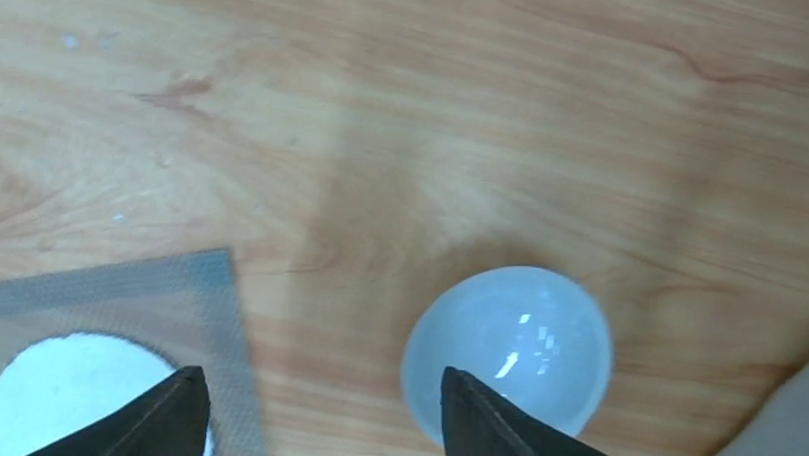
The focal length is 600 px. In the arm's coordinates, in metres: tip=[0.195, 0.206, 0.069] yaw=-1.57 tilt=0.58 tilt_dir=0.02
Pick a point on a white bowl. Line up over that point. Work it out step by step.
White bowl: at (516, 327)
Where the gripper would land: (312, 318)
Offset right in the picture ≈ 0.064 m
Offset up in the picture ≈ 0.002 m
Picture right, in the arm's axes = (cos(yaw), sin(yaw)) = (cos(-1.57), sin(-1.57)) = (0.001, -1.000)
Picture up, in the arm's axes = (-sin(yaw), cos(yaw)) = (1.000, 0.001)
Move = offset right · picture right + offset up · picture up = 0.064 · (0.001, -1.000) + 0.002 · (1.000, 0.001) = (0.002, -0.064) m
Target = tip + move = (0.195, 0.206) + (0.002, -0.064) = (0.197, 0.142) m
Distance to move = √(0.002² + (-0.064)²) = 0.064 m
Lined up to begin with (within 0.02 m)? 0.064 ≥ 0.02, so no
